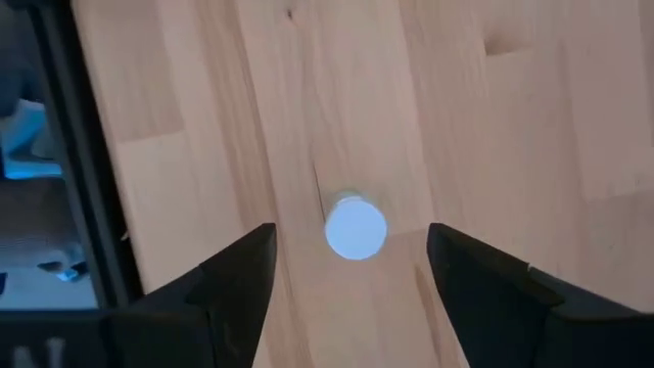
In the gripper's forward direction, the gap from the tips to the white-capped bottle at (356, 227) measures 3.3 centimetres.
